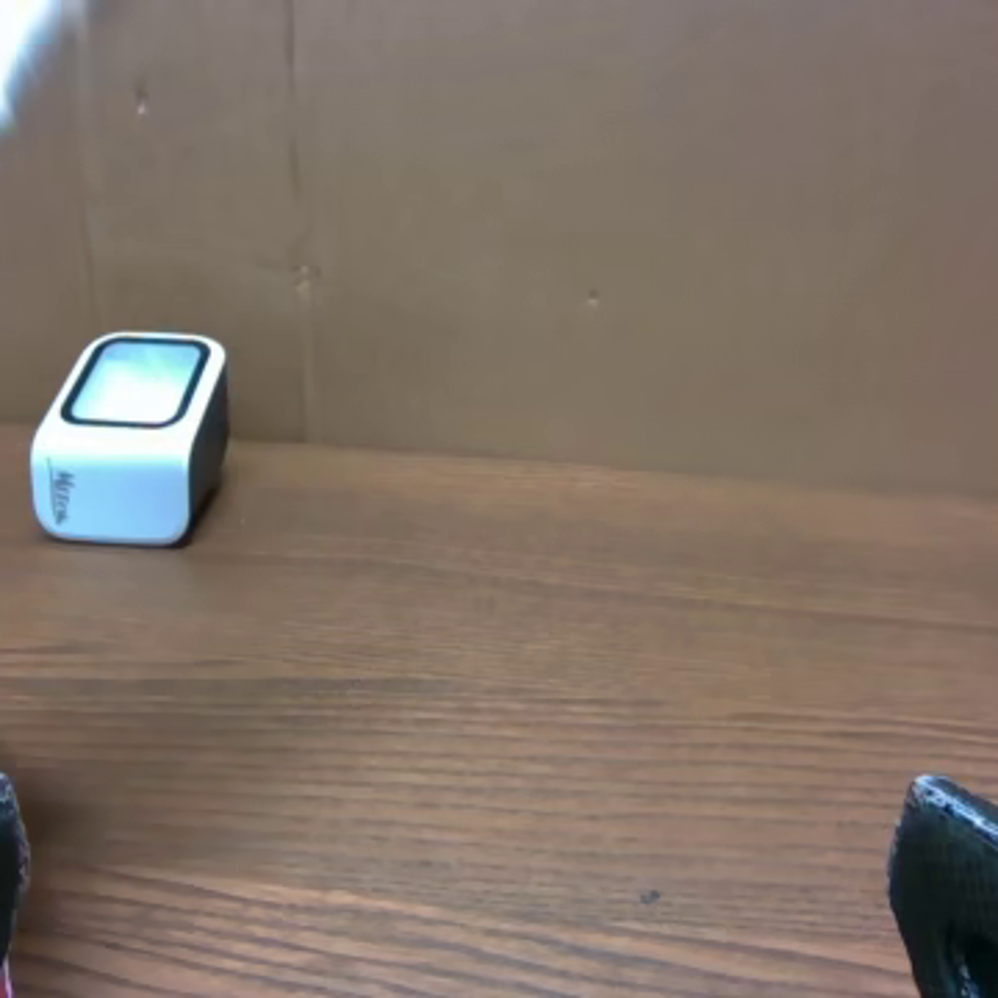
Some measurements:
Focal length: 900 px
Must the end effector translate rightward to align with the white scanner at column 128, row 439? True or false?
false
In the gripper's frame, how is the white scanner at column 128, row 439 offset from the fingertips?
left by 179 mm, then down by 104 mm, then forward by 386 mm
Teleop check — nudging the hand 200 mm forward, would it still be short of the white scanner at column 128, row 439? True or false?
true
